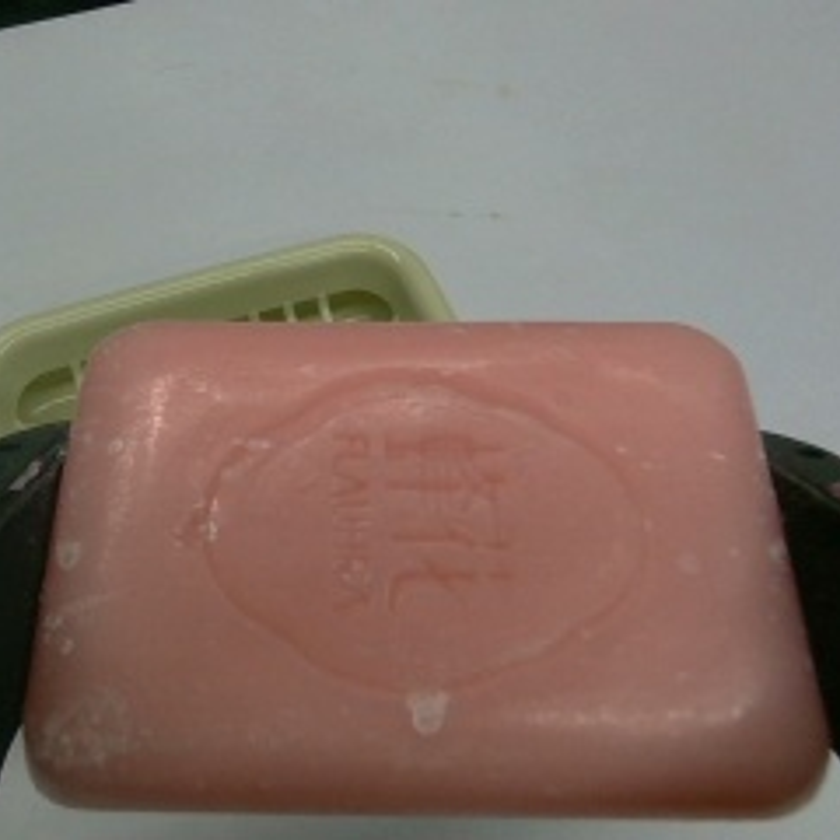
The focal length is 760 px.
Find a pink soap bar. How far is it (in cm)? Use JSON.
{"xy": [418, 600], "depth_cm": 7.2}
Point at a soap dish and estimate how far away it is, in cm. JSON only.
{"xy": [348, 278], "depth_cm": 20.7}
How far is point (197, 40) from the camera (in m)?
0.314
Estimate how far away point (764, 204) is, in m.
0.256
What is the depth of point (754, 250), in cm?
24.5
